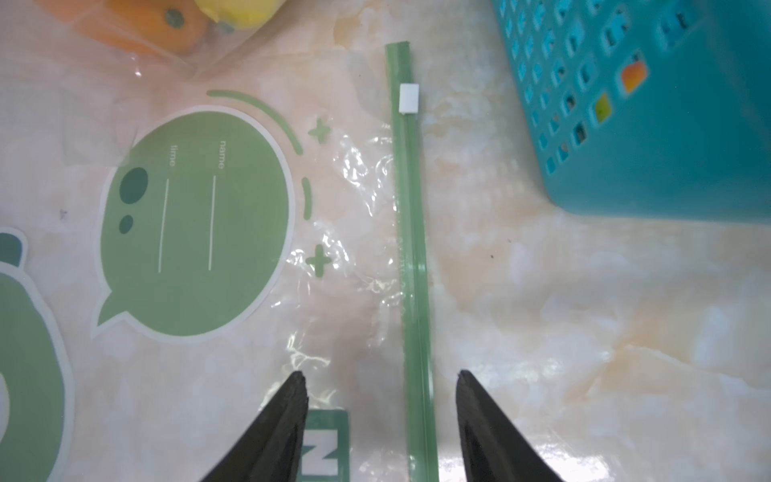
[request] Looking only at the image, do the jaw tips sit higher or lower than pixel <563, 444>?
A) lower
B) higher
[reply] B)
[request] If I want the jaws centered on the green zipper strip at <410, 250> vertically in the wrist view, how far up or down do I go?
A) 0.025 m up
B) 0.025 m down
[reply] A)
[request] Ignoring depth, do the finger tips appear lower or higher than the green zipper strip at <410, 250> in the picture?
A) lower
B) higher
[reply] A)
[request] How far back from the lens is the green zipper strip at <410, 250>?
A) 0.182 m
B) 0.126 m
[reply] B)
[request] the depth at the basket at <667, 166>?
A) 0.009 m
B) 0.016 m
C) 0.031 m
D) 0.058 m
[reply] D)
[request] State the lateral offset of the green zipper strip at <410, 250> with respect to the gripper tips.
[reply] 0.013 m to the right
